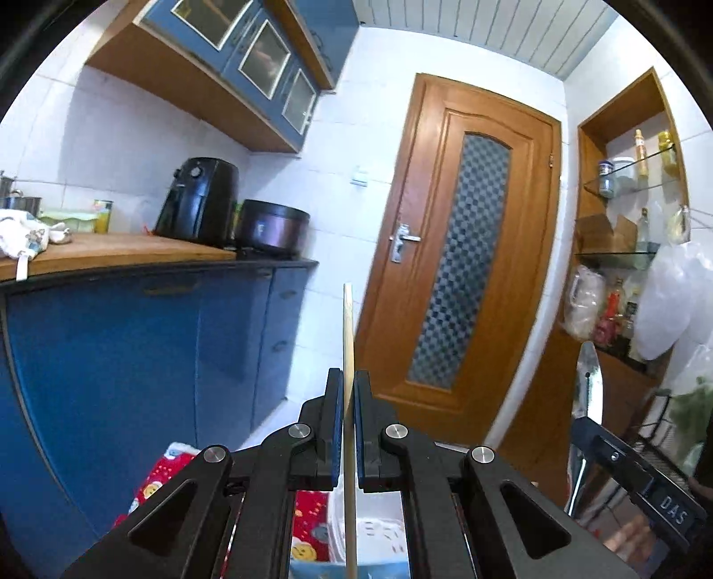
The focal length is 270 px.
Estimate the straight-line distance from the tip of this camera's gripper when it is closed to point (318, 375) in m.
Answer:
1.34

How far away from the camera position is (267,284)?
3.024 ft

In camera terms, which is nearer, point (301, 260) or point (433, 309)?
point (301, 260)

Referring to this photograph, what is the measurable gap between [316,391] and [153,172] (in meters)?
1.30

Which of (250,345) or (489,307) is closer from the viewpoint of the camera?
(250,345)

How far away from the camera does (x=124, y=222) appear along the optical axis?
26.73 inches

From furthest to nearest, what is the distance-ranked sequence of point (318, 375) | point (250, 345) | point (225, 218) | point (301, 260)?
point (318, 375), point (301, 260), point (250, 345), point (225, 218)

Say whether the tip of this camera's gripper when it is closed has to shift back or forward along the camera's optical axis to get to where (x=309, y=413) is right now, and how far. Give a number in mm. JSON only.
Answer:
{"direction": "back", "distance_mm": 38}

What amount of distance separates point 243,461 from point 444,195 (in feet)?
4.28

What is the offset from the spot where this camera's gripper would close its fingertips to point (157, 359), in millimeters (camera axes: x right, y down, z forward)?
(-407, 79, 338)

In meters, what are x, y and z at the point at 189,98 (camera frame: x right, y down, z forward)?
(-0.571, -0.731, 0.636)

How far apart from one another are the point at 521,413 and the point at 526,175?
1.17 metres

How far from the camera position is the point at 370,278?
126.7cm

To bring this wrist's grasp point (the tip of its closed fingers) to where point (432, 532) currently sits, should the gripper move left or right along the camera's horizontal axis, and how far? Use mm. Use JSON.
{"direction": "right", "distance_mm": 18}

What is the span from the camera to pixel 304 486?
0.07m

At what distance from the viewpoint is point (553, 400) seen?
853mm

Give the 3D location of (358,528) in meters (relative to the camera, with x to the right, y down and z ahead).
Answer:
(0.010, 0.279, 0.261)

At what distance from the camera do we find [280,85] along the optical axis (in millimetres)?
824

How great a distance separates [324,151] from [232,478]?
1.44 m

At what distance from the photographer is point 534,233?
1.10 meters

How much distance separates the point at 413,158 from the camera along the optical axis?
1147 millimetres

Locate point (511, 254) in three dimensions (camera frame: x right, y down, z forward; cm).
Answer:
(77.1, -24.4, 114.4)

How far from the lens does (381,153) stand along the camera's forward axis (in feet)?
3.90

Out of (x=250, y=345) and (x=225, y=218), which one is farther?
(x=250, y=345)

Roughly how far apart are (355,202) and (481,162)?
0.66 meters

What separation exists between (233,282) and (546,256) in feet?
4.49

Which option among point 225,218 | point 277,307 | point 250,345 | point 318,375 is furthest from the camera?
point 318,375
